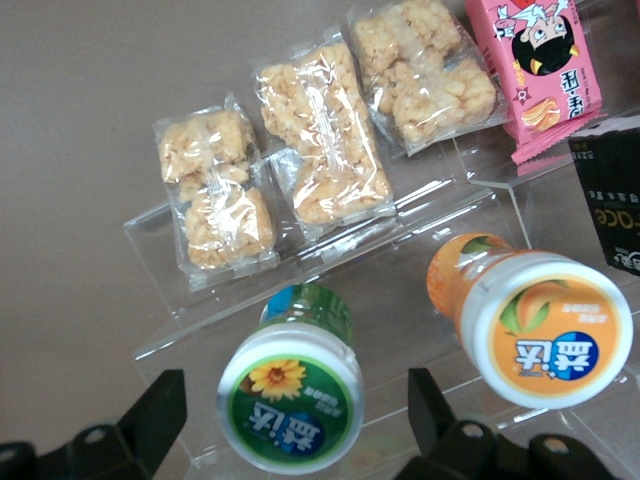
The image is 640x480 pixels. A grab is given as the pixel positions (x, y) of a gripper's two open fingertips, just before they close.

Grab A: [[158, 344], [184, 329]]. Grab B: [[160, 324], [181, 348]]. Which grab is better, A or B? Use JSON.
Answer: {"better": "B", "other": "too_narrow"}

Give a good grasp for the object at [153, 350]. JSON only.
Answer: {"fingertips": [[159, 324], [181, 355]]}

